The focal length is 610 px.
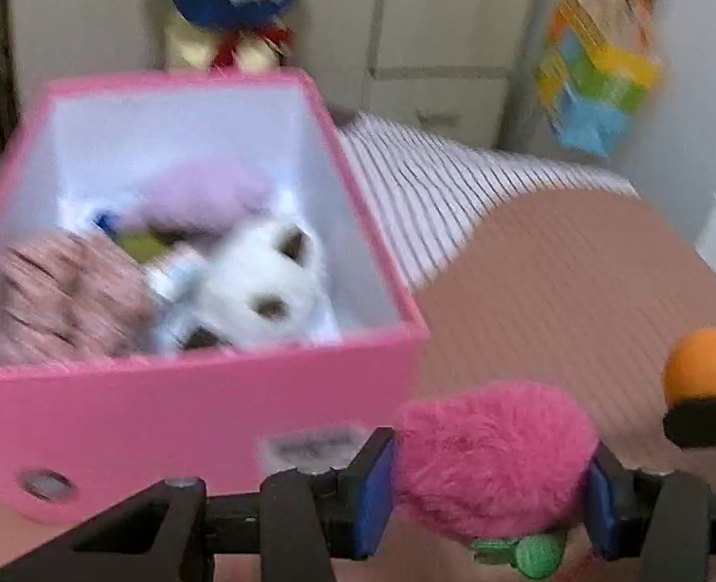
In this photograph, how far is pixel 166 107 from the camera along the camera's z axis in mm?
435

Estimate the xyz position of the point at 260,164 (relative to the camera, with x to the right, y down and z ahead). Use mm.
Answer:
(-82, -102, 487)

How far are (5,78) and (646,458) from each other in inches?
47.70

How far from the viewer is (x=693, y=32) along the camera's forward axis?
2.556 feet

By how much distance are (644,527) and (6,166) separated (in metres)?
0.358

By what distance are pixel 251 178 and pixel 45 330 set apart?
0.489 feet

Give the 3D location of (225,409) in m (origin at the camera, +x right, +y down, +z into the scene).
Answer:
(-0.054, 0.047, 0.238)

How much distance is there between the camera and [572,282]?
46.4cm

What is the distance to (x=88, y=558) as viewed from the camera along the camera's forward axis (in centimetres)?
7.1

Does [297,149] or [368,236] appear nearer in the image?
[368,236]

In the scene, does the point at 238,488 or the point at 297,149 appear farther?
the point at 297,149

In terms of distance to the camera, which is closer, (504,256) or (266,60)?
(504,256)

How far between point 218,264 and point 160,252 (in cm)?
6.4

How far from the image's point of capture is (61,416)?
217 mm

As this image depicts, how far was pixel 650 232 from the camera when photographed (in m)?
0.550

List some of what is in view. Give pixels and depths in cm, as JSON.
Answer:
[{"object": "pink knitted ball", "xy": [67, 297], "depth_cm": 28.9}, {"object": "lilac plush", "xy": [206, 193], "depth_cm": 34.8}, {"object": "white plush", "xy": [266, 281], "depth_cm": 33.5}, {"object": "pink pompom", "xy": [494, 458], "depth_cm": 12.6}, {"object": "pink box", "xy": [182, 404], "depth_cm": 23.0}]

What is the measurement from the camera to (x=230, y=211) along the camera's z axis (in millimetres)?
345

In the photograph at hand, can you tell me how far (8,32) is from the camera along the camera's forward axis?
932 millimetres
